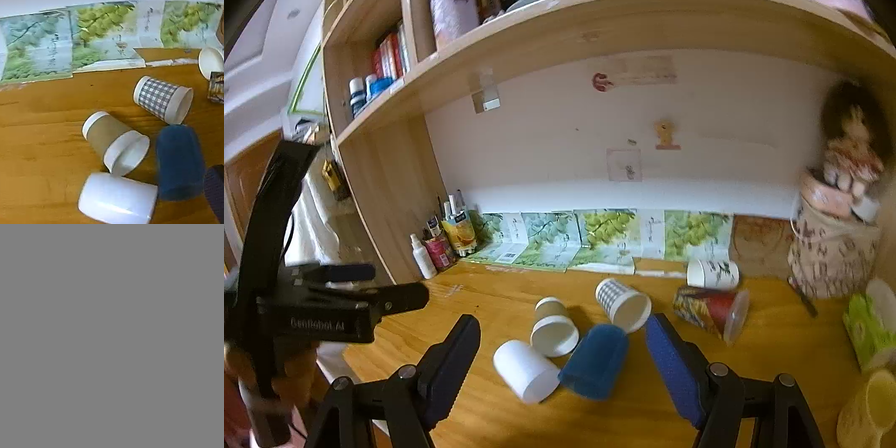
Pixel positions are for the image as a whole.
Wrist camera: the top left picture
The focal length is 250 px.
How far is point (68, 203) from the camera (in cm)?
32.5
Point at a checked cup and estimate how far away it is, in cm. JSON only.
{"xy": [161, 97], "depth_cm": 37.9}
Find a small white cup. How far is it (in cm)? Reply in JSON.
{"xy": [219, 60], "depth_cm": 43.8}
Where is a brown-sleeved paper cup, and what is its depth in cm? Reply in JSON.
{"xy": [116, 143], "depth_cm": 31.9}
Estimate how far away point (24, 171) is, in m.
0.36
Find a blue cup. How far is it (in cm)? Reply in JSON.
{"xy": [178, 163], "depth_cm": 30.1}
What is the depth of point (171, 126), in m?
0.35
